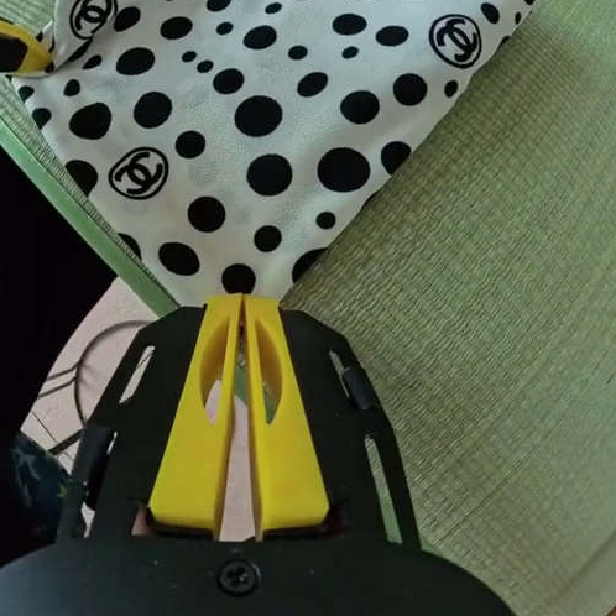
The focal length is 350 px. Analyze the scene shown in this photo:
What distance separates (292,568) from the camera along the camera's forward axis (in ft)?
0.15

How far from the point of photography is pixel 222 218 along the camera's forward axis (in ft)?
0.49

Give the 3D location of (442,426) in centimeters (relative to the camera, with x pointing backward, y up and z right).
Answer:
(-18.3, -6.4, 7.7)

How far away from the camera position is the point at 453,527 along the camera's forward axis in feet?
0.60

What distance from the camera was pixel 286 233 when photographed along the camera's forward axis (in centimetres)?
15.2

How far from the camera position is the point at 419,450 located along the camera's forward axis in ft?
0.59

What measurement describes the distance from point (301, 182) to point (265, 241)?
32 mm

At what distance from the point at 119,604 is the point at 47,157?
8.16 inches

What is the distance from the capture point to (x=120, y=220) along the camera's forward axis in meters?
0.15

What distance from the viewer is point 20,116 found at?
14.2 centimetres

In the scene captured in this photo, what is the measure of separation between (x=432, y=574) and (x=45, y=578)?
0.210ft

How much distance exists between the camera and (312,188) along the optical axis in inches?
6.03

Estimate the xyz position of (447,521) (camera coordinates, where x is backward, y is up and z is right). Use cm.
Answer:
(-18.2, -12.6, 9.0)

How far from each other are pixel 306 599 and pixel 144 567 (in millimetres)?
26

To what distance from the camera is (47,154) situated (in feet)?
0.48

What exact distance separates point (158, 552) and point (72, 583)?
0.051 ft

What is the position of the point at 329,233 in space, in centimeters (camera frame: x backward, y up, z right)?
(-15.5, 3.3, 1.0)
